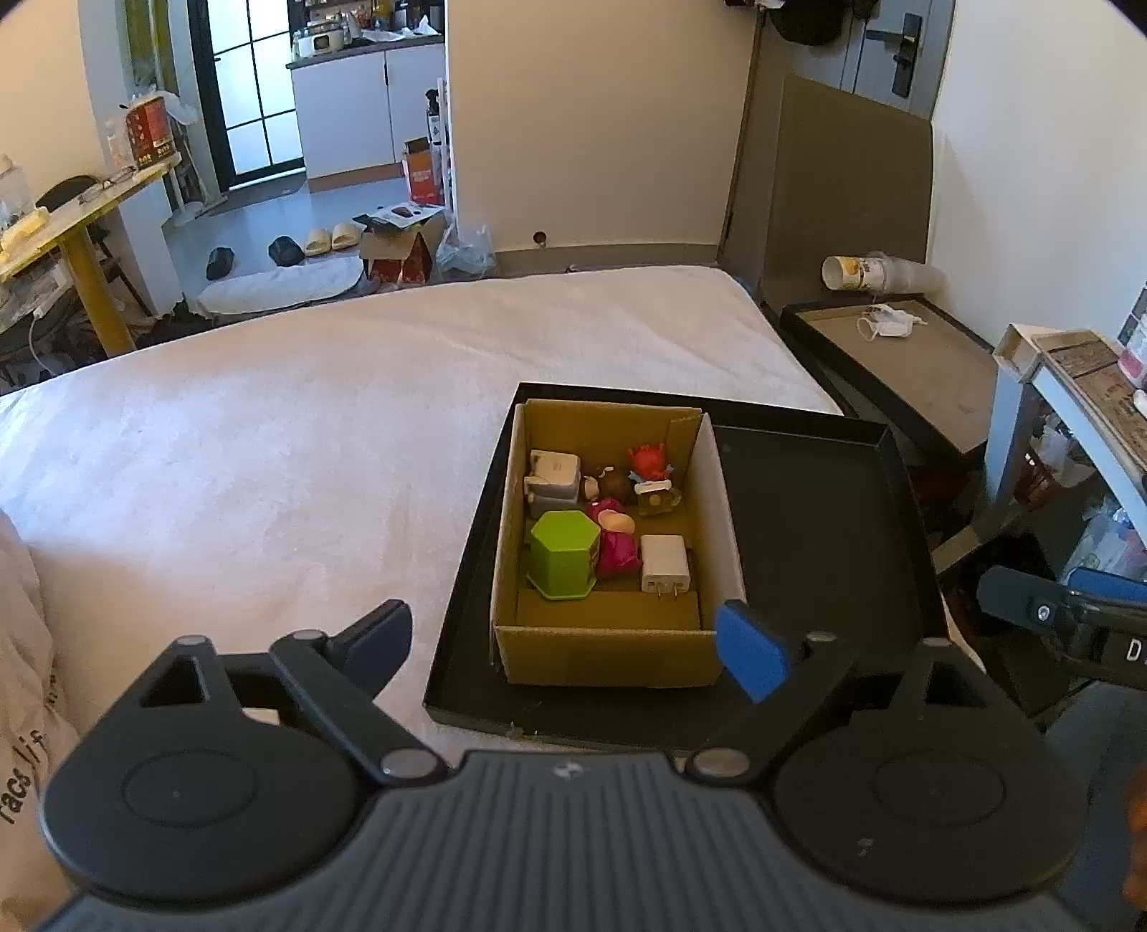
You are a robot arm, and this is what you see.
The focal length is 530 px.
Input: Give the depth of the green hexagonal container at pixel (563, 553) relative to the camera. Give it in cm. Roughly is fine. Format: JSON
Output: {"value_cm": 34}
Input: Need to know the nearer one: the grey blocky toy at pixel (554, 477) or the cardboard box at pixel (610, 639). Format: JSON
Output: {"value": "cardboard box"}
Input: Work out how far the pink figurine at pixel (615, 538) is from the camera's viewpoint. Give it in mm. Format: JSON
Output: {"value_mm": 361}
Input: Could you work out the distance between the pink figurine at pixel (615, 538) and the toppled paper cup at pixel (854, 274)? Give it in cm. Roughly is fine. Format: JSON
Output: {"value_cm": 64}
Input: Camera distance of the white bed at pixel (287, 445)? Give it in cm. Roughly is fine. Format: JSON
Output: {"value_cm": 47}
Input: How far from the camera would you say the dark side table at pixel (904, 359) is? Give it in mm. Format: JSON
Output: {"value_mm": 628}
